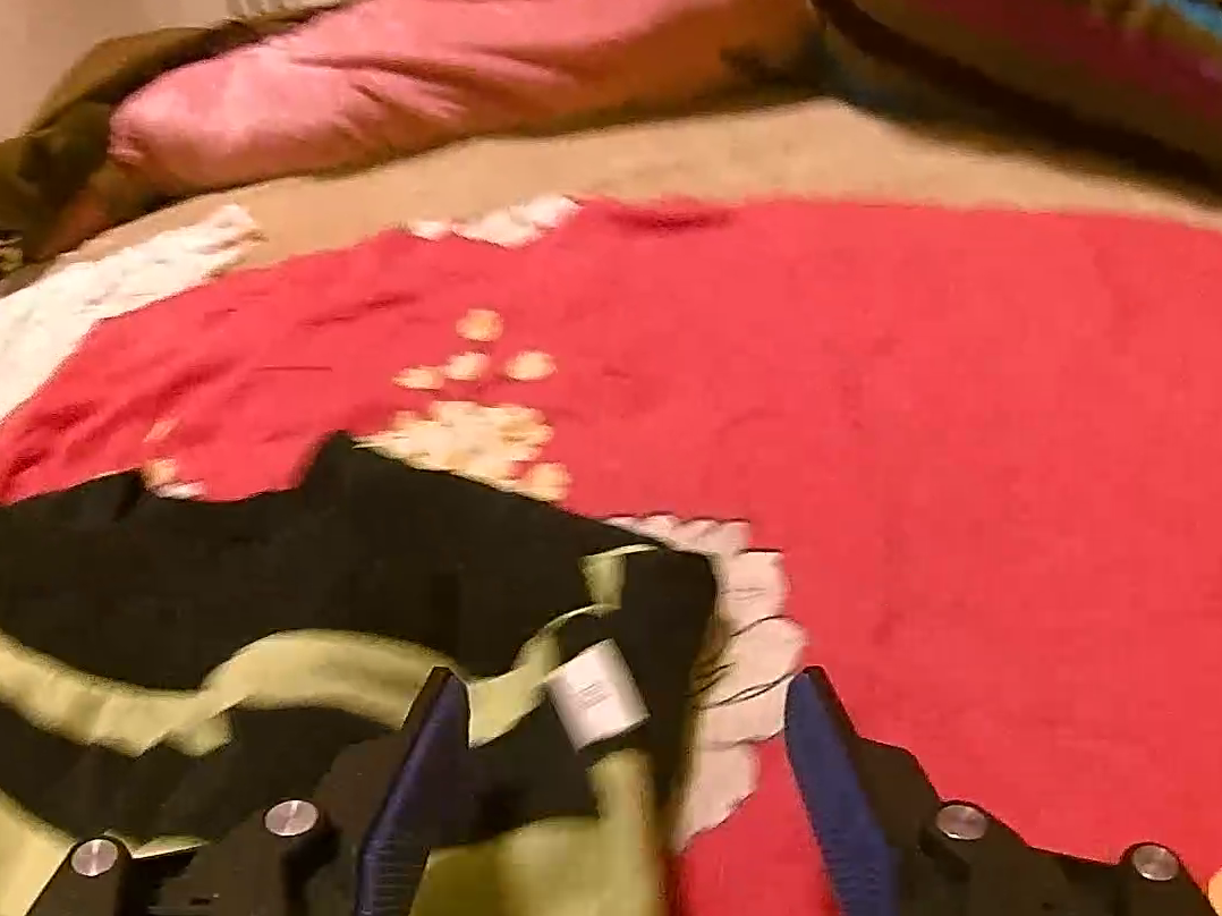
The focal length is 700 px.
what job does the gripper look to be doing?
Handling or folding a garment

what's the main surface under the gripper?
A large red cloth spread out flat, with some white patterned areas.

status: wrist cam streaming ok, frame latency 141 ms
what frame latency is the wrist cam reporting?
141 ms

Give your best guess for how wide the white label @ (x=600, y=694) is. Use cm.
1.8

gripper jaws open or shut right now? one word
Open

